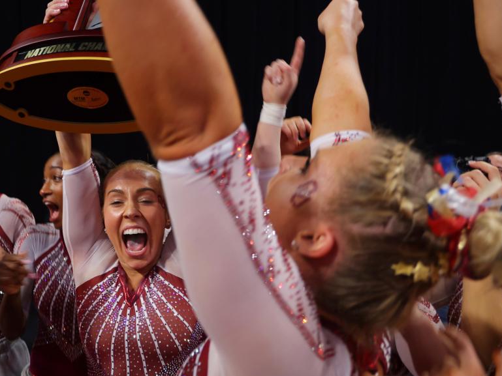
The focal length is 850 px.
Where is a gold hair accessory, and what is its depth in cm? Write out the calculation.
Location: (416, 271)
Endpoints: (391, 266), (437, 275)
Span in pixels = √((437 − 391)² + (275 − 266)²) = 47 px
True span ≈ 5.2 cm
Depth = focal length × true span / span in pixels = 850 × 5.2 / 47 = 94.0 cm
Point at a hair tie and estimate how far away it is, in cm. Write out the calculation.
Location: (450, 223)
Endpoints: (431, 280), (454, 158)
Span in pixels = √((454 − 431)² + (280 − 158)²) = 124 px
True span ≈ 13.9 cm
Depth = focal length × true span / span in pixels = 850 × 13.9 / 124 = 95.3 cm
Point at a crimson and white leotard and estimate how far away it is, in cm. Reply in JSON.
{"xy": [53, 309], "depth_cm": 215.4}
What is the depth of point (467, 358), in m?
1.021
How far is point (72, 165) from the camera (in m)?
1.671
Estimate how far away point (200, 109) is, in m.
0.827
